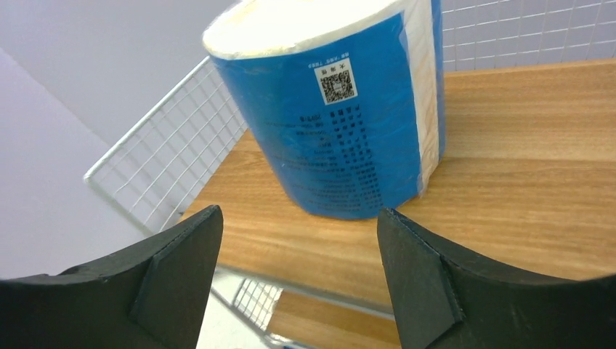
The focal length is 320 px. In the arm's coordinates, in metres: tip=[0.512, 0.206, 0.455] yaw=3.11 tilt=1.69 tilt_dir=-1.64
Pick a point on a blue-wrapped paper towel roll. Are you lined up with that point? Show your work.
Blue-wrapped paper towel roll: at (327, 63)
Where the gripper would land if lowered straight down: (320, 249)
Gap right in the picture: about 0.033 m
Gap up in the picture: about 0.010 m
Picture right, in the arm's axes = (cos(yaw), sin(yaw)) = (cos(3.11), sin(3.11)) = (-1.000, 0.032)
Picture up, in the arm's axes = (-sin(yaw), cos(yaw)) = (-0.032, -1.000)
Move = gap right * picture right + gap up * picture up = 0.033 * (-1.000, 0.032) + 0.010 * (-0.032, -1.000) = (-0.033, -0.009) m
New position = tip + move = (0.512, 0.206) + (-0.033, -0.009) = (0.479, 0.197) m
Length of the move = sqrt((-0.033)^2 + (-0.009)^2) = 0.034 m
Lined up (within 0.02 m)? 0.034 >= 0.02, so no
